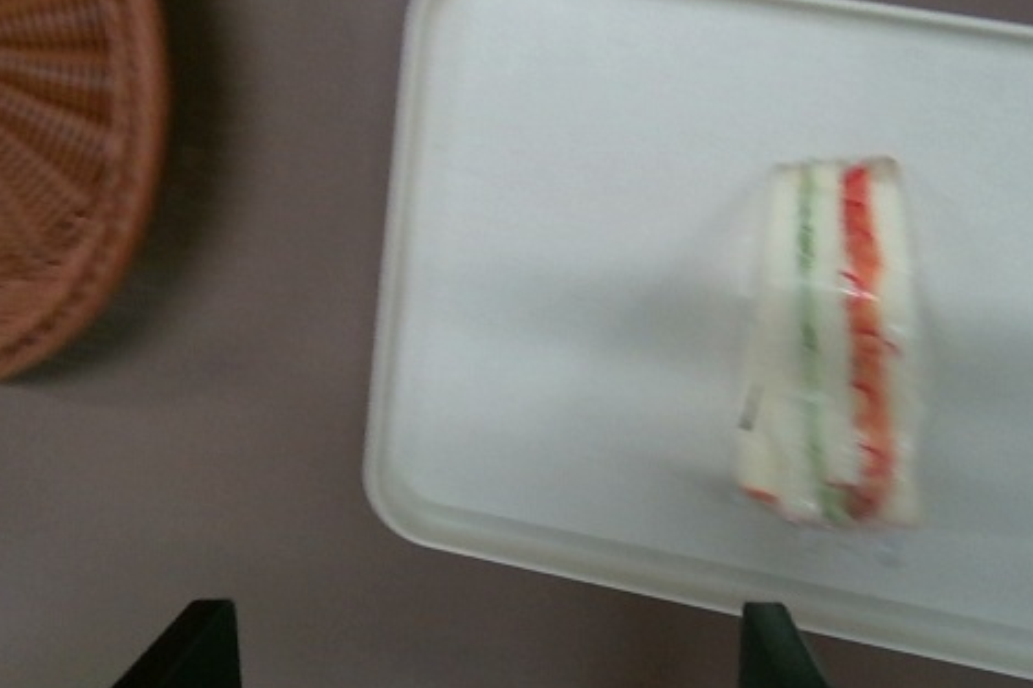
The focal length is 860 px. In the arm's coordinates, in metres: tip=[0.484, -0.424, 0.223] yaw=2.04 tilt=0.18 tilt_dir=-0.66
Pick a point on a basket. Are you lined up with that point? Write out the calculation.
Basket: pixel (9, 86)
Going straight down, the gripper lands at: (611, 338)
Error right in the image ≈ -0.265 m
Error up in the image ≈ 0.111 m
Image right, in the arm's axes = (cos(yaw), sin(yaw)) = (cos(2.04), sin(2.04)) = (-0.452, 0.892)
Image up, in the arm's axes = (-sin(yaw), cos(yaw)) = (-0.892, -0.452)
Move = error right × image right + error up × image up = -0.265 × (-0.452, 0.892) + 0.111 × (-0.892, -0.452) = (0.021, -0.287) m
New position = tip + move = (0.484, -0.424) + (0.021, -0.287) = (0.505, -0.711) m
Distance to move = √(0.021² + (-0.287)²) = 0.288 m
Lined up (within 0.02 m)? 0.288 ≥ 0.02, so no
